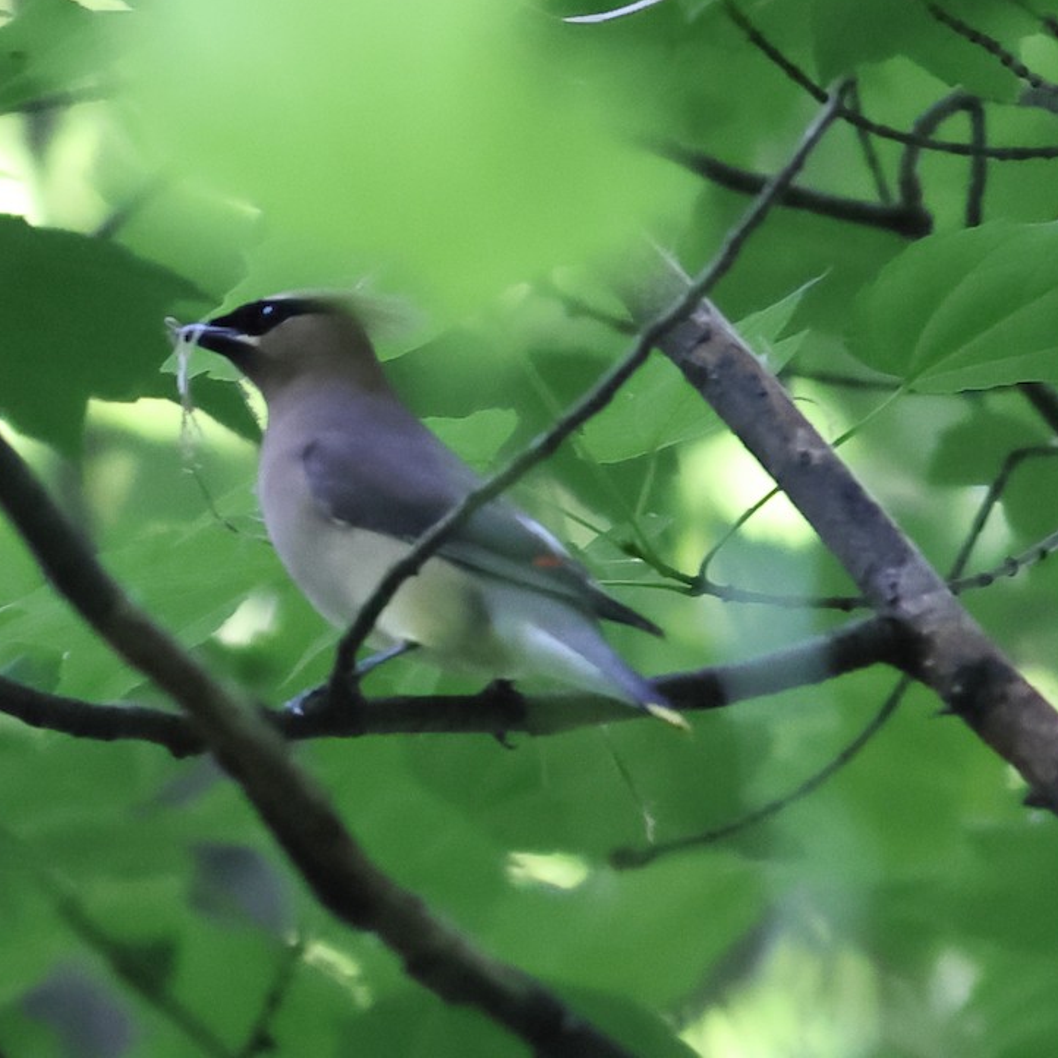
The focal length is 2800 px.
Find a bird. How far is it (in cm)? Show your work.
Pixel: (391, 501)
Edge pixels: (211, 318), (683, 723)
Span in the image = sqrt((683 - 211)**2 + (723 - 318)**2) = 622 px
Real span ~ 15.9 cm
Depth = focal length * real span / span in the image = 2800 * 15.9 / 622 = 71.6 cm
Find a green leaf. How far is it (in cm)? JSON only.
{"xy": [47, 318], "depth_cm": 65.1}
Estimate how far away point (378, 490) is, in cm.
75.0
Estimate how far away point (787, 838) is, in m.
0.658
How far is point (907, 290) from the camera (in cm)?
58.1
